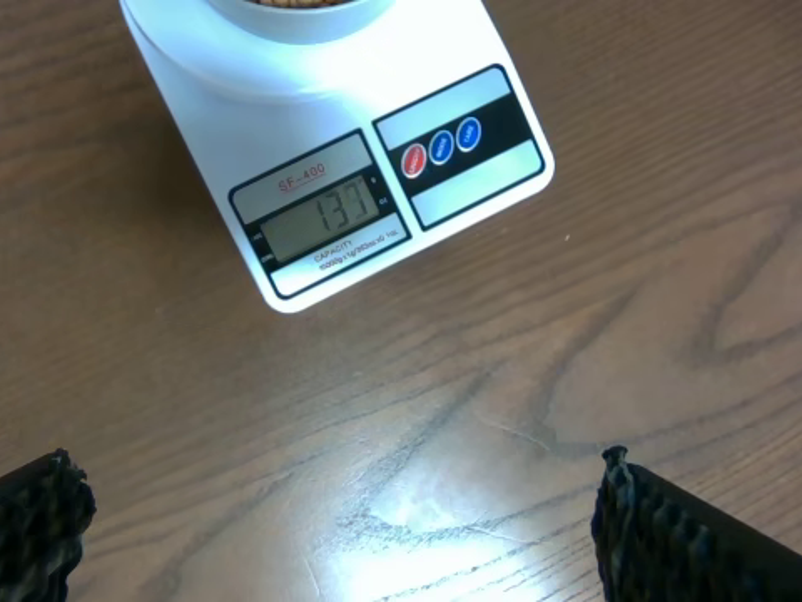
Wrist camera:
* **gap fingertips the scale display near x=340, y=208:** 0.17 meters.
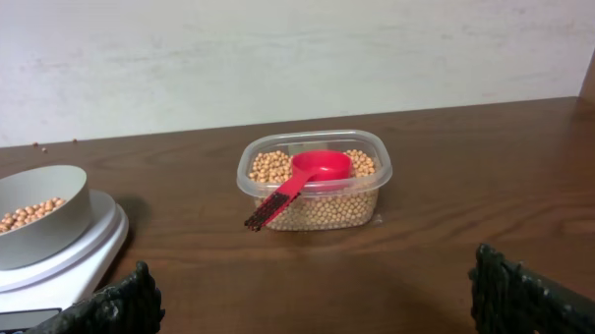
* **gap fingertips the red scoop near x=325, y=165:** 0.25 meters.
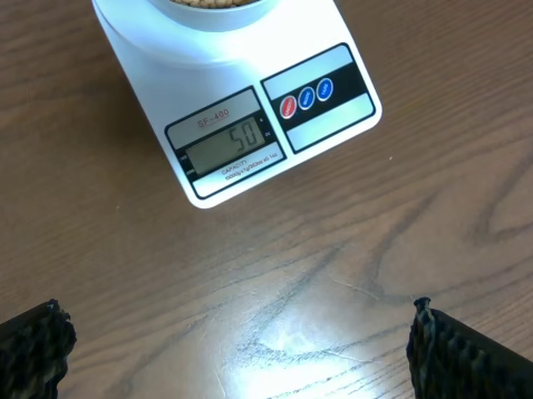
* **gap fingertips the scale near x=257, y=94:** 0.19 meters.
